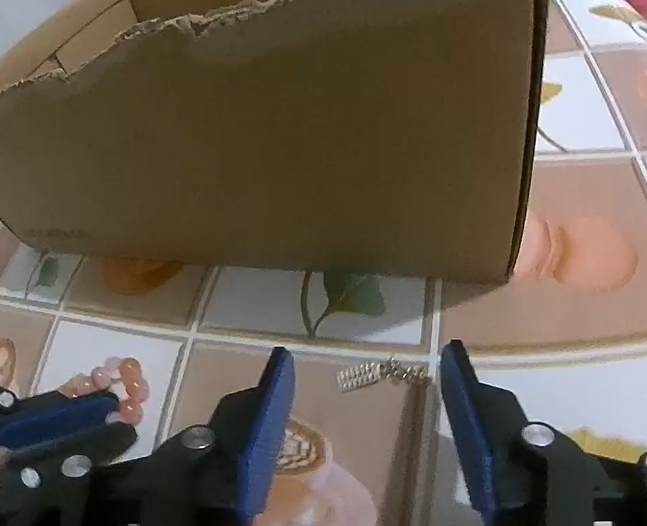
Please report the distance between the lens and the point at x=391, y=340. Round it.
approx. 15 centimeters

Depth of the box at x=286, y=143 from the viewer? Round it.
approx. 12 centimeters

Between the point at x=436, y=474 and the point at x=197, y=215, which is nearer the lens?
the point at x=436, y=474

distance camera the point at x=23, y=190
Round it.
approx. 18 centimeters

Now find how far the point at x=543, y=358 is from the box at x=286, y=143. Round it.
approx. 11 centimeters

